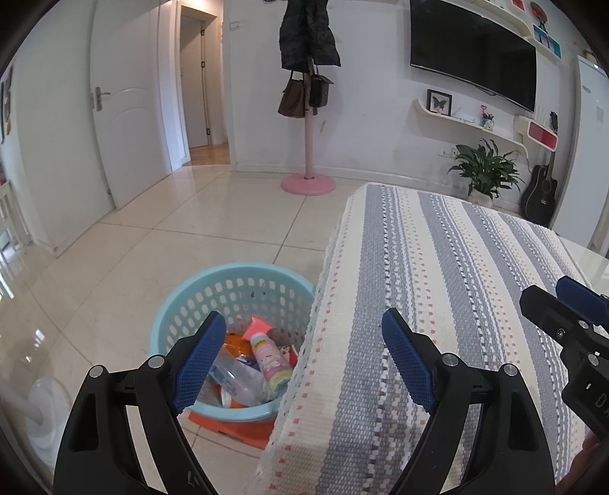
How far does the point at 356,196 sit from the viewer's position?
48.5 cm

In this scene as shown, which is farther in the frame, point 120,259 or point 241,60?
point 241,60

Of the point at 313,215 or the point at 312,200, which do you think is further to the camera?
the point at 312,200

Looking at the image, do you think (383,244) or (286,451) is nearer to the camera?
(286,451)

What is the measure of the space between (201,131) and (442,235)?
336.6 centimetres

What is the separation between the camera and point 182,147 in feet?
6.746

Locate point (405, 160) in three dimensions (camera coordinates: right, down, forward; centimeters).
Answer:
(72.4, -65.0, 148.5)

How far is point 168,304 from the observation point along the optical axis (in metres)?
0.324

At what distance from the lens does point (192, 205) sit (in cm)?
133.0

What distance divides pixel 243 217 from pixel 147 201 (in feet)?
2.991

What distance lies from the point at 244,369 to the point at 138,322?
55.6 cm

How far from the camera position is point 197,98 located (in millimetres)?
2471

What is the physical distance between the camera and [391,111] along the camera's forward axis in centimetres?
130.2

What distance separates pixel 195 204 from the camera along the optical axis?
1350mm

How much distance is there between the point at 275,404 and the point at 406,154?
5.524 ft

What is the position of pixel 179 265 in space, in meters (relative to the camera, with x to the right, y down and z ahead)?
(-0.529, 0.058, 0.890)

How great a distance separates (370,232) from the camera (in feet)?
1.193

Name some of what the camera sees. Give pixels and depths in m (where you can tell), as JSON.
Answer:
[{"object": "pink coat stand", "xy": [308, 152], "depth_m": 1.401}, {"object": "pink bottle", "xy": [268, 356], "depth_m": 0.354}, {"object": "clear plastic bottle", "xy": [238, 383]}, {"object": "guitar", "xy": [540, 190]}, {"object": "white door", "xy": [126, 114], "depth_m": 1.184}, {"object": "potted plant", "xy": [483, 175], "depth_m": 1.028}]
